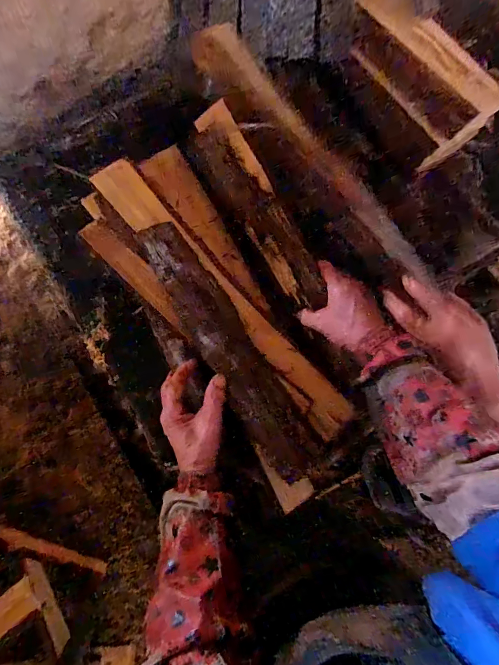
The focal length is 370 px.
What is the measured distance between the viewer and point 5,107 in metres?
0.513

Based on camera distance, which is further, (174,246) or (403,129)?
(403,129)

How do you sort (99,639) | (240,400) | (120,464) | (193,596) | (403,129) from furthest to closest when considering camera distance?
(120,464), (99,639), (403,129), (240,400), (193,596)

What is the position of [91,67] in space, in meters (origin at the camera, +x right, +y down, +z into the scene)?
(-0.229, -0.373, 0.550)

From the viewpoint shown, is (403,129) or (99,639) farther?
(99,639)

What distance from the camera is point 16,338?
1304mm

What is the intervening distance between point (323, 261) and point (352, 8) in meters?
0.375

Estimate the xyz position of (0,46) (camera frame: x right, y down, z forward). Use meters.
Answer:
(-0.303, -0.341, 0.457)

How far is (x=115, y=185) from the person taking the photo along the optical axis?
1.758 ft

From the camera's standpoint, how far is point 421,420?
412mm

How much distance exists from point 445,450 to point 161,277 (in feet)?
1.251

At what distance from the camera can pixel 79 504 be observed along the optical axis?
47.32 inches

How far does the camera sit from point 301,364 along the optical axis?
499mm

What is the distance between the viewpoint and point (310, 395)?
1.611 feet

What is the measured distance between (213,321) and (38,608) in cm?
100.8

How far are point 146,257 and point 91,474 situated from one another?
1.040 meters

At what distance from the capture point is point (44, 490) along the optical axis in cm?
119.6

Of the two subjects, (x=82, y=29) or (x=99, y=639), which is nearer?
(x=82, y=29)

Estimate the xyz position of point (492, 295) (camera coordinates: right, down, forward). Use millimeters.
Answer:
(802, -111, 1361)

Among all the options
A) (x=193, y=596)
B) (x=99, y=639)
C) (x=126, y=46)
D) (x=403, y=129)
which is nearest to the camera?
(x=193, y=596)

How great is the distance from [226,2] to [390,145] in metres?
0.319

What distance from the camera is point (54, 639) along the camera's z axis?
33.67 inches

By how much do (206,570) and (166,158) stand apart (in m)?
0.563
